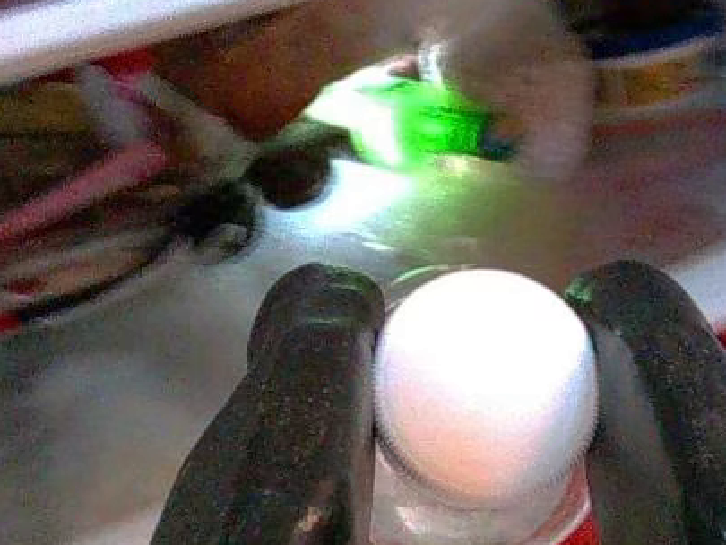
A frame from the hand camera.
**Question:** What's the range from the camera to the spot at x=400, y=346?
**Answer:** 0.084 m

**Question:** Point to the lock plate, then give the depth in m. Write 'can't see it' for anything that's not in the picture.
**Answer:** can't see it

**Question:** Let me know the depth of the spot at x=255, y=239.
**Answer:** 0.432 m

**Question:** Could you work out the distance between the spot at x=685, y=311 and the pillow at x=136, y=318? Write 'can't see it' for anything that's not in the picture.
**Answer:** can't see it

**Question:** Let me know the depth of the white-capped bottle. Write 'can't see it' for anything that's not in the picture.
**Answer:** 0.080 m

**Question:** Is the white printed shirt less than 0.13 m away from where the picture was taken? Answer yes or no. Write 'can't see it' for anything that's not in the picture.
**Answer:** can't see it

